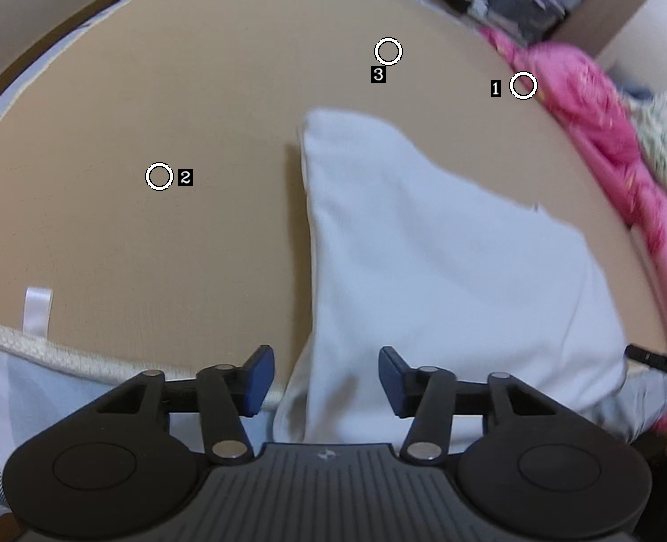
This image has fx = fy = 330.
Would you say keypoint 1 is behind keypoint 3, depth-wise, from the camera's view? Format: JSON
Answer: {"answer": true}
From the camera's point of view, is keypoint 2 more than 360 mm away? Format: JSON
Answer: {"answer": false}
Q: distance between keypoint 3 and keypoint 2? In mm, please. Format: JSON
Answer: {"answer_mm": 535}
